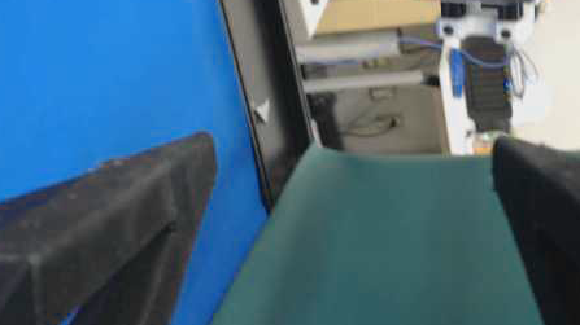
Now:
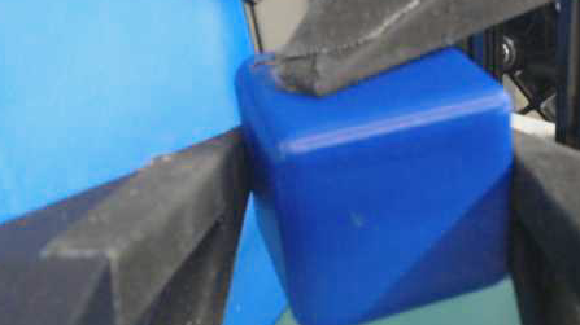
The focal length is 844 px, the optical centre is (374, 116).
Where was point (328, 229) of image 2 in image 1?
out of view
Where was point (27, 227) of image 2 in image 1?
on the gripper
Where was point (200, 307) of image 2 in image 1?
on the gripper
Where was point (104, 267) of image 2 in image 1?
on the gripper
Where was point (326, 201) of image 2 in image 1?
out of view
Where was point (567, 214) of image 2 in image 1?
on the gripper
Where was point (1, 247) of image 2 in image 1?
on the gripper
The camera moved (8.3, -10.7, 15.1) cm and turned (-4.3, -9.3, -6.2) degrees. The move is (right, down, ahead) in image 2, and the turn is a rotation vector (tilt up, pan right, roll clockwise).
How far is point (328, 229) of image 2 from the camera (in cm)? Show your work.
Match in image 1: out of view, so can't triangulate
Depth ~ 13.7 cm
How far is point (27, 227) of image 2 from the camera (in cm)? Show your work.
Match in image 1: it moves with the camera, so can't triangulate
Depth ~ 10.0 cm
